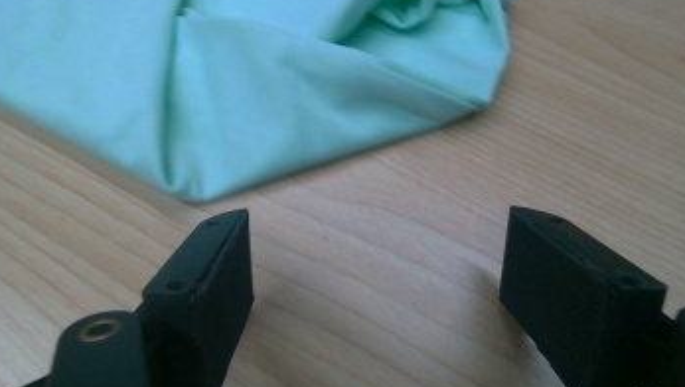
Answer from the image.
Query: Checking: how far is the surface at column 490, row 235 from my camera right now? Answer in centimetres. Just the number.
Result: 12.0
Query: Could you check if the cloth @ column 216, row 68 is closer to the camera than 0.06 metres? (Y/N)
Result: N
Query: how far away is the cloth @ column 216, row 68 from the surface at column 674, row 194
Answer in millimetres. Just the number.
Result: 149
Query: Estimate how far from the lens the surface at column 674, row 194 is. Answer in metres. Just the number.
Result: 0.126
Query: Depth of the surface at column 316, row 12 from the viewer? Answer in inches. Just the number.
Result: 6.2
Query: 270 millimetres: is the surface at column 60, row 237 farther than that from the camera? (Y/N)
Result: N
